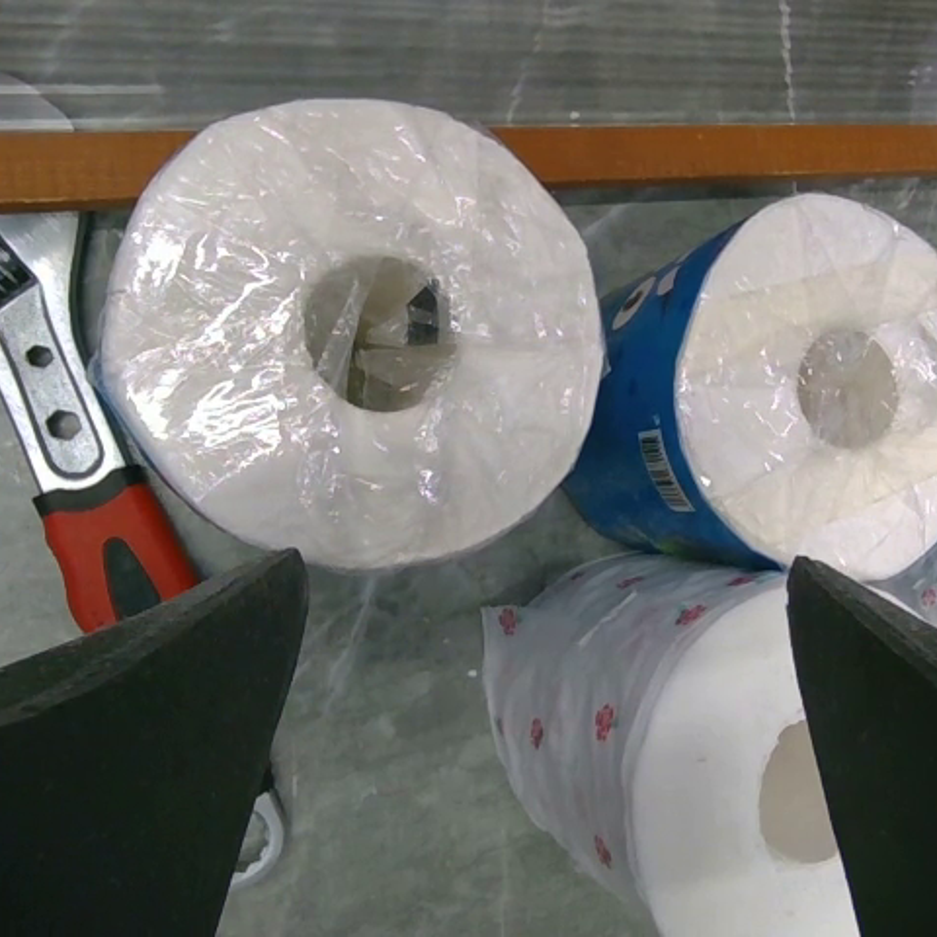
Input: The blue roll at pixel (789, 393) sits toward which compass direction, west or east, if this photo was taken with the camera level and looking south?
Output: West.
Input: If the blue roll at pixel (789, 393) were knocked straight sideways toward the closer of the photo's left and right edges, which edge would it head for, left or right?
Output: Right.
Input: To move the floral roll at pixel (670, 764) to the centre of the picture, should it be slid right or left?
Output: Left.
